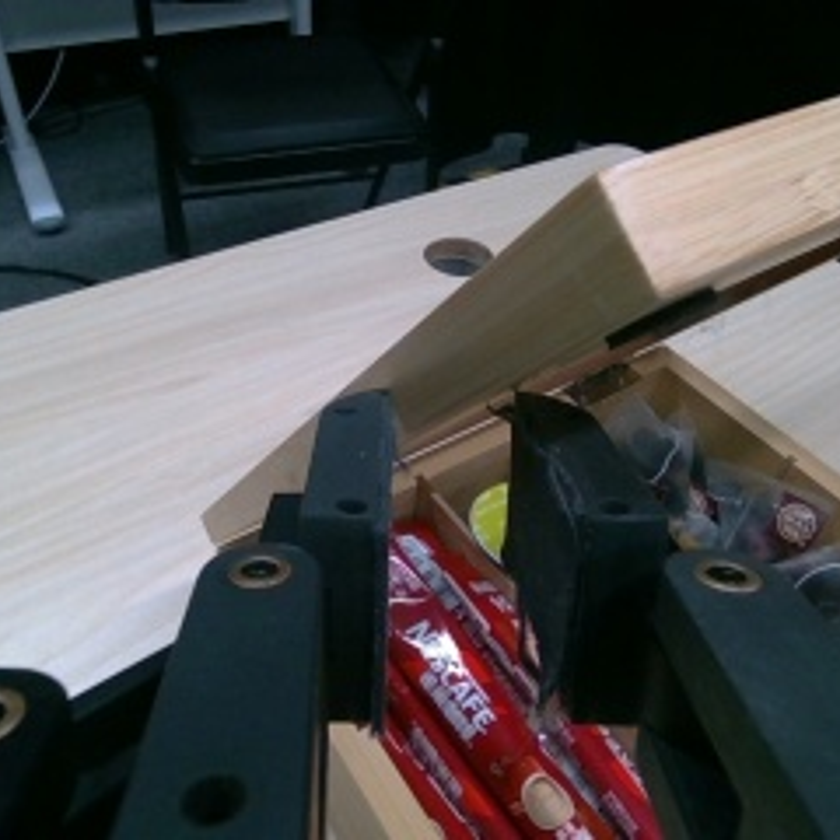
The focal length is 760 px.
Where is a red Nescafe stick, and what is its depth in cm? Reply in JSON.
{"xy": [453, 677], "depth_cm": 22.8}
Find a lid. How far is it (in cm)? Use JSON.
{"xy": [726, 211], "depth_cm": 8.2}
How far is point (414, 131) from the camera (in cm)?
117.6
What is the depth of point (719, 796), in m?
0.069
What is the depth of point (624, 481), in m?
0.082
